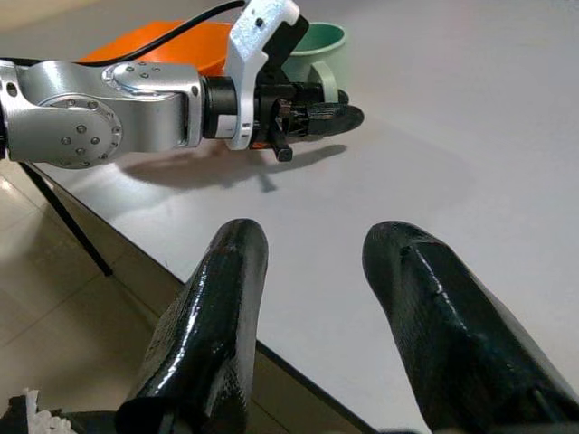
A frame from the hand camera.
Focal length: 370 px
Estimate, in the real 3D scene, the distance from the point at [161, 329] to the point at [514, 201].
A) 29.2 centimeters
B) 10.9 centimeters
C) 17.8 centimeters
Answer: A) 29.2 centimeters
Who's closer to the camera, the point at [514, 201] or the point at [53, 139]?
A) the point at [514, 201]
B) the point at [53, 139]
Answer: B) the point at [53, 139]
Tell me the distance between the point at [53, 139] and the point at [441, 181].
A) 51.9 centimeters
B) 28.6 centimeters
C) 15.7 centimeters
Answer: B) 28.6 centimeters
Depth estimate for the point at [321, 395], please.
A) 38.3 centimeters
B) 20.1 centimeters
Answer: B) 20.1 centimeters
